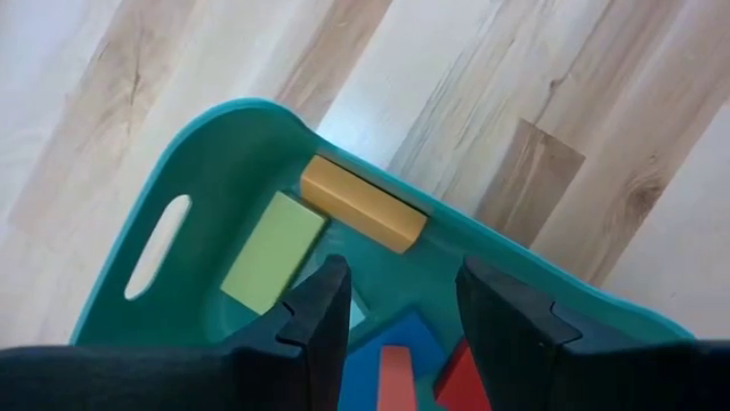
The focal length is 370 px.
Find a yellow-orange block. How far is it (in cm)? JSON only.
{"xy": [335, 190], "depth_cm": 17.1}
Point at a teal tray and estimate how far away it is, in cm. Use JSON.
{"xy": [236, 155], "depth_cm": 15.7}
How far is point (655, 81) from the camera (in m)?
0.191
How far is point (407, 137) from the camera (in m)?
0.201
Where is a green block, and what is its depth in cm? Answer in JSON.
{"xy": [282, 238], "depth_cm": 18.9}
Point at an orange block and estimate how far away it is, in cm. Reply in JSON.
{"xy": [396, 388], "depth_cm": 16.7}
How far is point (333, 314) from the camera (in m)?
0.077
